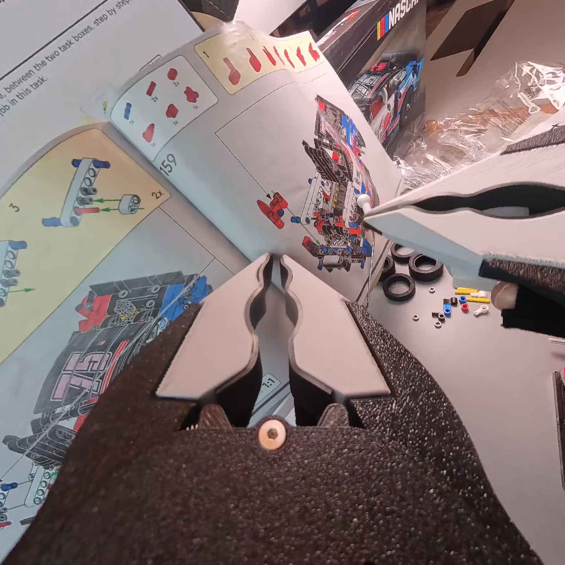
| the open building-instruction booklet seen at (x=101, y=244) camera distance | 12 cm |
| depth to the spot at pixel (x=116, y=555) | 4 cm |
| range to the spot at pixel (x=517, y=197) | 11 cm |
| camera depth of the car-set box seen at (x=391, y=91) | 38 cm |
